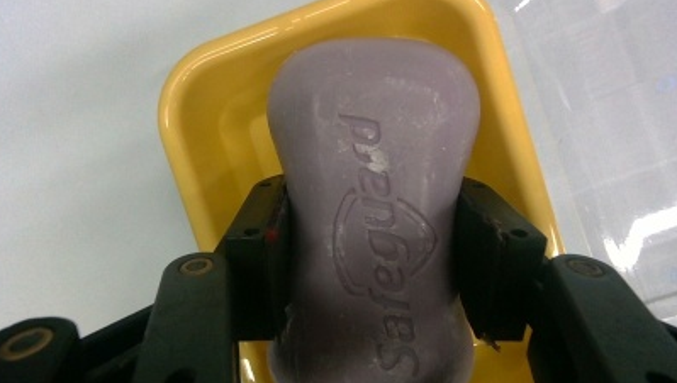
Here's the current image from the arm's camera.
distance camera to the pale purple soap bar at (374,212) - 0.072 meters.
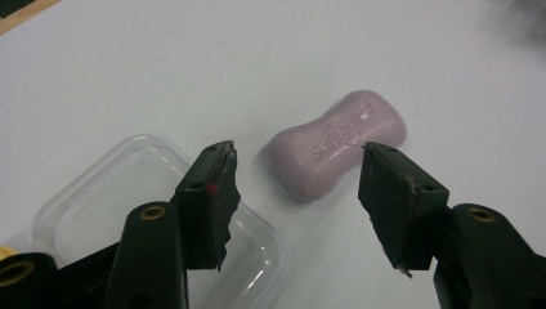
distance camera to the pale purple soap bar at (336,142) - 0.170 meters.
